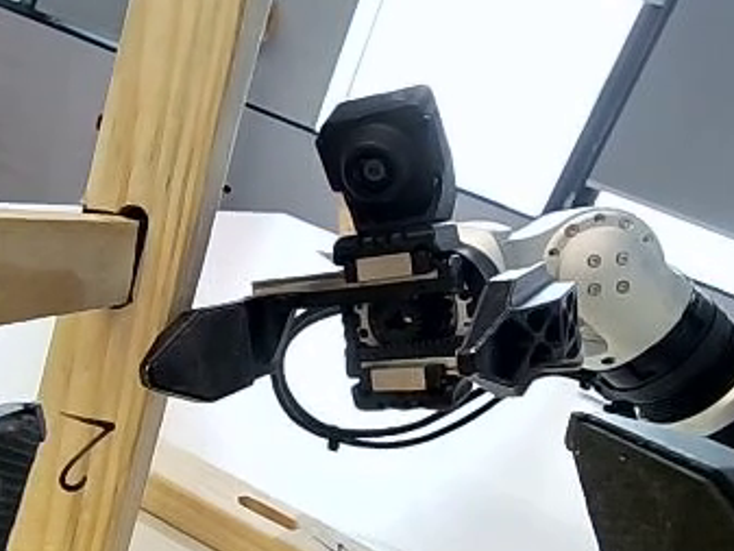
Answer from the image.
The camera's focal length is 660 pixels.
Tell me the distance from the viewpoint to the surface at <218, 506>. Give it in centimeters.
30.1
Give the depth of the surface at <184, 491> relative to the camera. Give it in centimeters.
30.8
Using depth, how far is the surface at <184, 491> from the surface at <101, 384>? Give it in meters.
0.107
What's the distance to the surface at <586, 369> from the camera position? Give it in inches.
13.3
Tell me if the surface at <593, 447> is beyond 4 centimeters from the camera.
yes
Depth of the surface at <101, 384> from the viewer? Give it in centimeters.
22.5
